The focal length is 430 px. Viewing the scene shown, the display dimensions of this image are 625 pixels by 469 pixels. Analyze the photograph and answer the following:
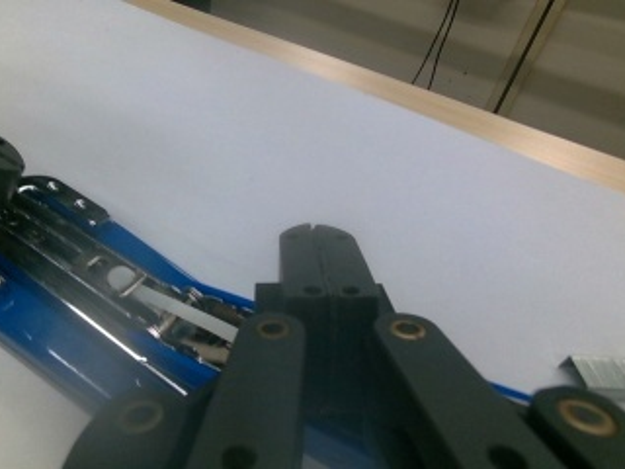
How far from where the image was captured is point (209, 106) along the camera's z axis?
26.6 cm

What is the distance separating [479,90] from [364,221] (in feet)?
4.205

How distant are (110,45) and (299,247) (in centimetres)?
30.5

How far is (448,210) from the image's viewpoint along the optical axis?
0.226 meters

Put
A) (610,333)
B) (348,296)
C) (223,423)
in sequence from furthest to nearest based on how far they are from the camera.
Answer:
(610,333) → (348,296) → (223,423)

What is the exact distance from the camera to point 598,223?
0.783ft

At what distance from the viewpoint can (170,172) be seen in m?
0.210

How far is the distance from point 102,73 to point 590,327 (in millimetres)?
311

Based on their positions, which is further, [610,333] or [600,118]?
[600,118]

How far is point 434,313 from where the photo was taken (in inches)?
6.78

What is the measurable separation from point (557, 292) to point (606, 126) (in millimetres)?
1295

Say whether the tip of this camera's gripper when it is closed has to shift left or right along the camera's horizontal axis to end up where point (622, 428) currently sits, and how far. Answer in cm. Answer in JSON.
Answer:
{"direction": "right", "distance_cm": 3.7}

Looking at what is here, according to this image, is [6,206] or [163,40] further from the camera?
[163,40]

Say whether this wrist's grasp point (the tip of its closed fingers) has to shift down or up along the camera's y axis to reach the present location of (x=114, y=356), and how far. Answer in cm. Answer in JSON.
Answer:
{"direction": "down", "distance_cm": 2.9}

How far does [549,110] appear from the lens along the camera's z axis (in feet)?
4.185

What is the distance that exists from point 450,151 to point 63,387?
0.240m

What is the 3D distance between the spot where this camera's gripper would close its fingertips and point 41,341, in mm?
85

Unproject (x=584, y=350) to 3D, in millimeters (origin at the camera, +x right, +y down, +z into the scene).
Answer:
(104, 45, 172)

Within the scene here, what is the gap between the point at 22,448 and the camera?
0.109 m

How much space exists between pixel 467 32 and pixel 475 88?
165 mm

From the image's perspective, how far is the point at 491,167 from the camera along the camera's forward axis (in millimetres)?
266

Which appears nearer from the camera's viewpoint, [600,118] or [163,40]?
[163,40]

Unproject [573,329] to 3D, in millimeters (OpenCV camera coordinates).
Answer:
(104, 38, 179)

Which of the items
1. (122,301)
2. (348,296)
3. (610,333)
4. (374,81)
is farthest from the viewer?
(374,81)

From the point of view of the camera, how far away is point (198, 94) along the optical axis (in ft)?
0.903

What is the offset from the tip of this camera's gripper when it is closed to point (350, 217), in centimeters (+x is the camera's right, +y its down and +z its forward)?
(1.9, -1.4, 9.4)

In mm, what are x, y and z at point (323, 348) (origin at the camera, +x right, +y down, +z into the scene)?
(2, 21, 80)
